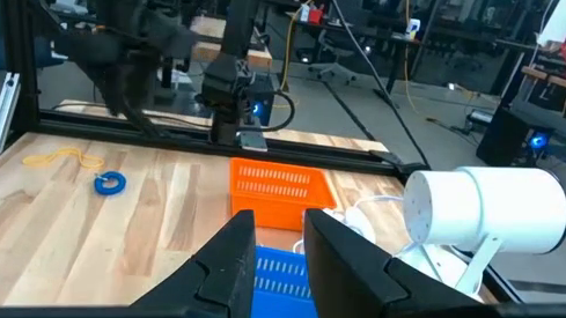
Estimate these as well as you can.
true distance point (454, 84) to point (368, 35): 124 centimeters
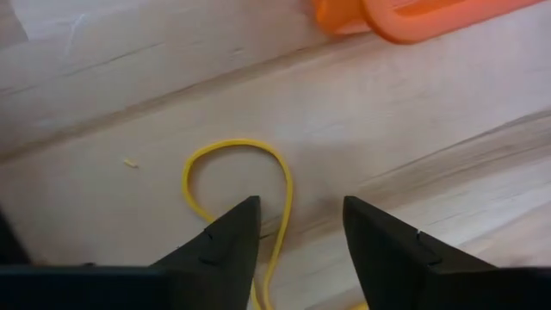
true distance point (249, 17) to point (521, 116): 12 centimeters
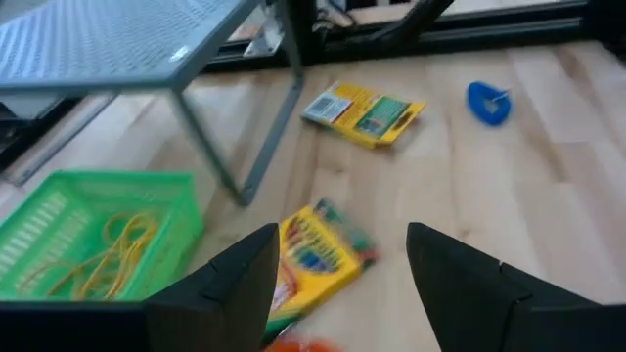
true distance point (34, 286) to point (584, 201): 44 centimeters
